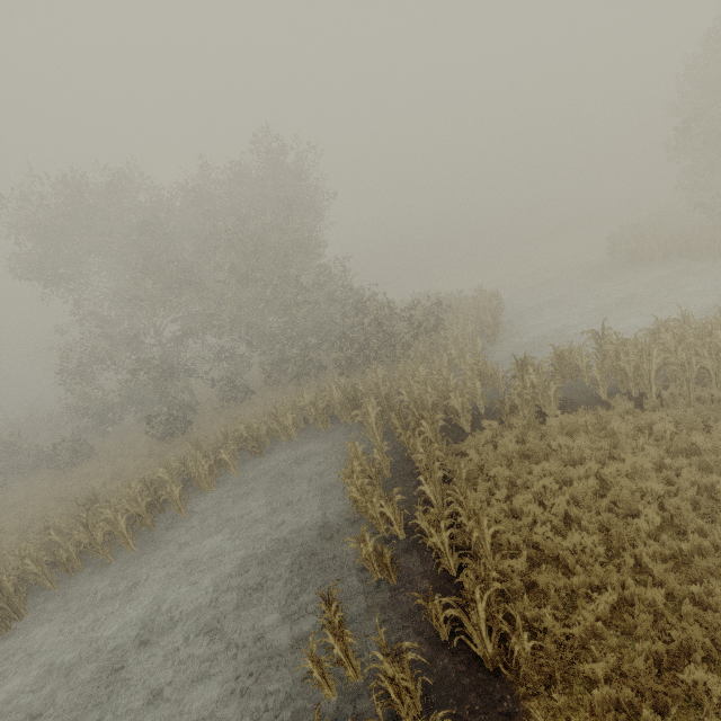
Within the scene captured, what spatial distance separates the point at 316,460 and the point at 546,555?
30.1 feet

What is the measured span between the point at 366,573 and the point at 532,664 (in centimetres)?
403

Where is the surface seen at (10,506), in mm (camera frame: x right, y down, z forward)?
(-19270, 8037, 19859)

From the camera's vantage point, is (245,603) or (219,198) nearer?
(245,603)

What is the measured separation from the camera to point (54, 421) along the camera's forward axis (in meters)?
34.4

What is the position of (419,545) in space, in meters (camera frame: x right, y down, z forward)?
(1.44, 4.51, 8.78)

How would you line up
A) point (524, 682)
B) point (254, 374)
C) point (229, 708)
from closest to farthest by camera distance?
point (524, 682) → point (229, 708) → point (254, 374)

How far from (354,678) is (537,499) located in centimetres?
558

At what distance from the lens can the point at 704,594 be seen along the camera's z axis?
578cm

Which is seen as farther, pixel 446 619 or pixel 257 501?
pixel 257 501

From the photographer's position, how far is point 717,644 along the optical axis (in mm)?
5203

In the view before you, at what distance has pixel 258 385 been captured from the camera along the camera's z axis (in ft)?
88.7

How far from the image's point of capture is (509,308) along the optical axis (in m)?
26.8

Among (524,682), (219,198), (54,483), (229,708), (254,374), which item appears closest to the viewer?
(524,682)

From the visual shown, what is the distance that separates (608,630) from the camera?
586 centimetres

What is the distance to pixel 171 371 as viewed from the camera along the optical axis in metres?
22.0

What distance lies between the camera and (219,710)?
6809 mm

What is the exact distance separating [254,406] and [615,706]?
21266 millimetres

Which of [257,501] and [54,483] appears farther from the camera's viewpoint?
[54,483]

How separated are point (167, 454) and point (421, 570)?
17159mm

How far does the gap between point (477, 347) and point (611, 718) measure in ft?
44.6

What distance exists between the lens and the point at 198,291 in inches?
897
